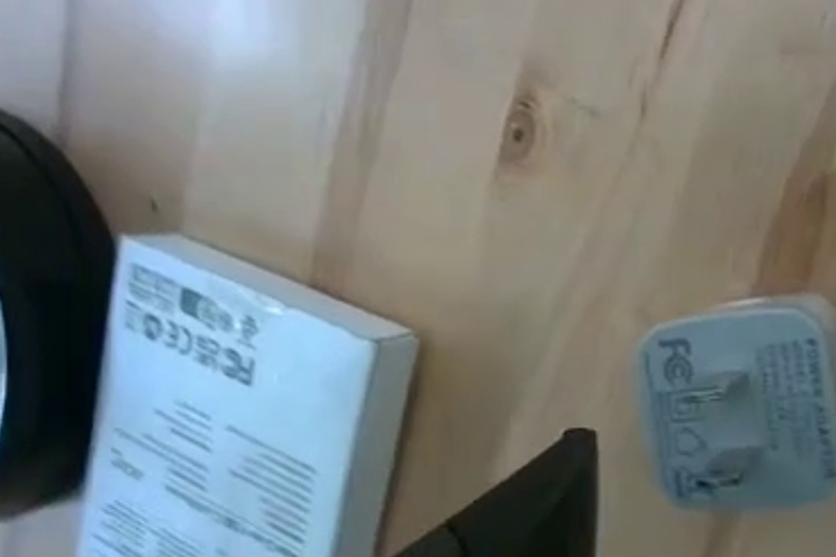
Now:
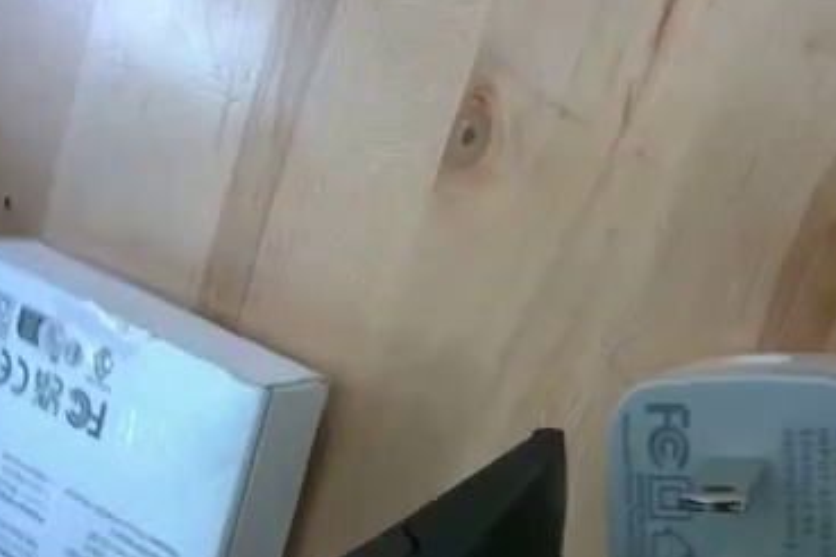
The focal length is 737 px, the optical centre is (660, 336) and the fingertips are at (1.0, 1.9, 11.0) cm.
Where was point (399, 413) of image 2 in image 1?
[475, 357]
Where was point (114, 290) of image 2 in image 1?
[247, 271]
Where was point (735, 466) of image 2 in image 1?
[724, 376]
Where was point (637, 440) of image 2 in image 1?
[655, 368]
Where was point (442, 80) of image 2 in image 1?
[495, 87]
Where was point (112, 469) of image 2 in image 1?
[261, 408]
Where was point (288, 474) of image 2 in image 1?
[393, 407]
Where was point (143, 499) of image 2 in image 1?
[287, 429]
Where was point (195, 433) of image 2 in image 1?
[322, 378]
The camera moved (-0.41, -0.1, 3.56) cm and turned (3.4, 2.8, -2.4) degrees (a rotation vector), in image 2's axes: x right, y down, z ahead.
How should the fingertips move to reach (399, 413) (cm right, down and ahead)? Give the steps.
In image 1: (475, 357)
Lens distortion: small
Corrected for the turn = (475, 357) rotated by (-3.4, -2.8, 2.4) degrees = (434, 393)
Shift in x = 434 - 399 = 35 px
Pixels from centre = 434 - 660 = -226 px
Depth = (focal length * move right - pixels from centre * move ahead) / shift = (737 * (-0.41) - (-226) * 3.56) / 35 = (-302.17 - (-804.56)) / 35 = 502.39 / 35 = 14.4 cm
Right of the camera = (x - centre x) * depth / focal length = (399 - 660) * 14.4 / 737 = -5.1 cm
Down from the camera = (y - centre y) * depth / focal length = (413 - 336) * 14.4 / 737 = 1.5 cm
From the fingertips = (right, down, depth) - fingertips = (-5.1, 1.5, 14.4) - (1.0, 1.9, 11.0) = (-6.1, -0.4, 3.4) cm
Is that point where the fingertips would close? no
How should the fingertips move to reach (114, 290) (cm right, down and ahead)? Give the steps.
In image 1: (247, 271)
Lens distortion: small
Corrected for the turn = (247, 271) rotated by (-3.4, -2.8, 2.4) degrees = (202, 295)
Shift in x = 202 - 114 = 88 px
Pixels from centre = 202 - 660 = -458 px
Depth = (focal length * move right - pixels from centre * move ahead) / shift = (737 * (-0.41) - (-458) * 3.56) / 88 = (-302.17 - (-1630.48)) / 88 = 1328.31 / 88 = 15.1 cm
Right of the camera ~ -11.4 cm
Down from the camera ~ -0.9 cm
From the fingertips = (right, down, depth) - fingertips = (-11.4, -0.9, 15.1) - (1.0, 1.9, 11.0) = (-12.4, -2.8, 4.1) cm
Is that point where the fingertips would close? no
